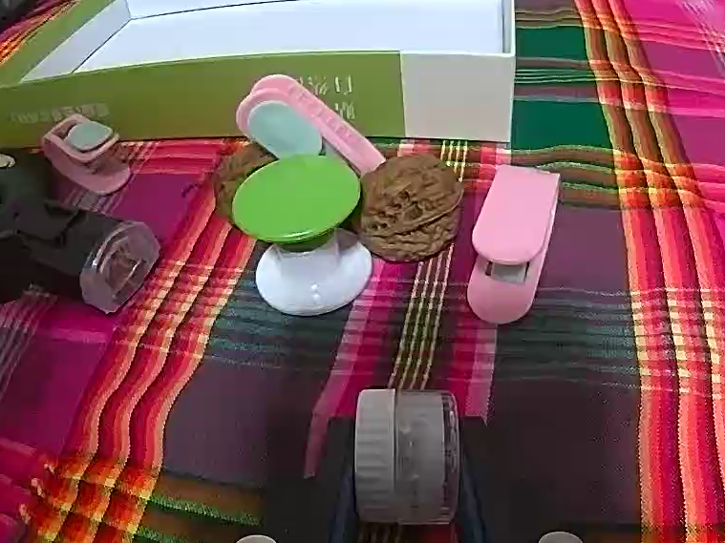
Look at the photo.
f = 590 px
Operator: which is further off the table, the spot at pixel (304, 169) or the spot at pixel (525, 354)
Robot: the spot at pixel (304, 169)
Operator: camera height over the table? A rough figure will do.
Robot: 12 cm
